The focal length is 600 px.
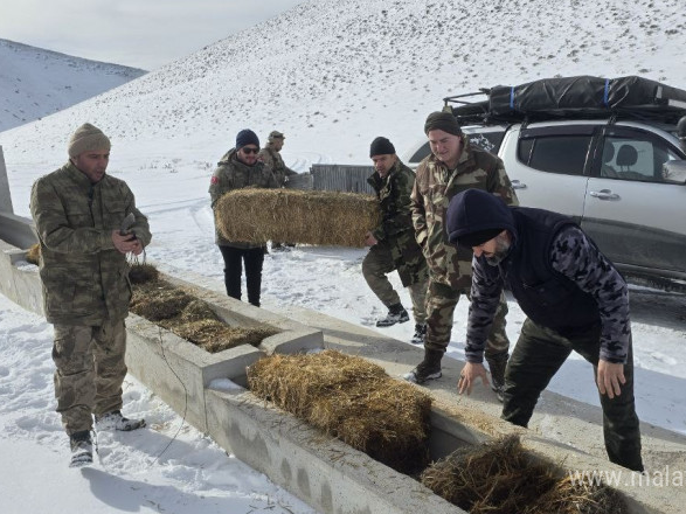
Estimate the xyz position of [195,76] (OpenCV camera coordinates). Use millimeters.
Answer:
(-12782, -15712, 52993)

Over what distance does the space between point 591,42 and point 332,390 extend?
28.9 metres

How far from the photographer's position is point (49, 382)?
15.3 feet

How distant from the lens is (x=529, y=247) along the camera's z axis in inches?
102

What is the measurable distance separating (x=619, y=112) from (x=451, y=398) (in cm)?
366

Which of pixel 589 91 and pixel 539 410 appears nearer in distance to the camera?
pixel 539 410

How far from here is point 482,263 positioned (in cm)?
290

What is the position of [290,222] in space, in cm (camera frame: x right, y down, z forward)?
(-52, -34, 602)

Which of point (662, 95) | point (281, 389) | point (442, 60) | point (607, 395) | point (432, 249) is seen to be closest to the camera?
point (607, 395)

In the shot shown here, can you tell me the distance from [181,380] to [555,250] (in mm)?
2531

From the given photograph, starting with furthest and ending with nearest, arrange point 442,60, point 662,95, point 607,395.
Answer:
1. point 442,60
2. point 662,95
3. point 607,395

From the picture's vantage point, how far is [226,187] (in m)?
5.97

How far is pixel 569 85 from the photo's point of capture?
594cm

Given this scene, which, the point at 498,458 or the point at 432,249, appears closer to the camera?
the point at 498,458

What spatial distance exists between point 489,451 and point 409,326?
3134mm

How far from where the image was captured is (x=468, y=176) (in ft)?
12.5

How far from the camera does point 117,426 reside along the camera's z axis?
3.89m

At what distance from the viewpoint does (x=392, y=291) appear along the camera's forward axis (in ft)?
18.5

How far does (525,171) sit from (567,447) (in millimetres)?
3804

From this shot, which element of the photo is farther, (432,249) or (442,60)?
(442,60)

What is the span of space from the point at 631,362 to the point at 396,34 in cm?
4135

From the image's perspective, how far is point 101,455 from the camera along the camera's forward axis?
3647 millimetres

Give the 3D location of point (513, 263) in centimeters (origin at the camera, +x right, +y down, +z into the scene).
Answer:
(76, 3, 267)
